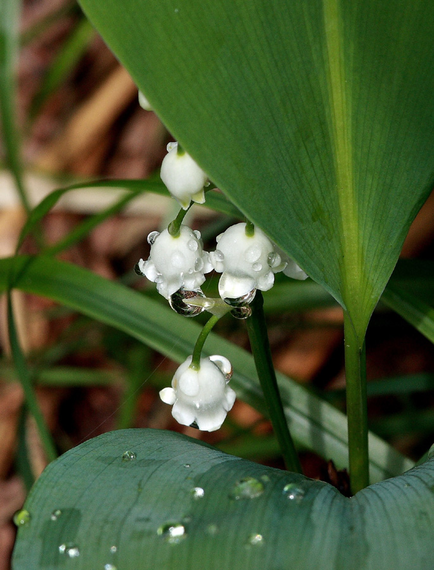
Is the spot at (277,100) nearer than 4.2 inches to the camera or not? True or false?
true
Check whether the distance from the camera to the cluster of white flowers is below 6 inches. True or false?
true
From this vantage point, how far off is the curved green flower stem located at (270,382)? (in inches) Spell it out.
three inches
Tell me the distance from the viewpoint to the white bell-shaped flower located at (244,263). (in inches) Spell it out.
three inches
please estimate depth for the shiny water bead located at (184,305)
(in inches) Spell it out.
three inches
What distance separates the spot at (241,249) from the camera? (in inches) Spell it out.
three inches
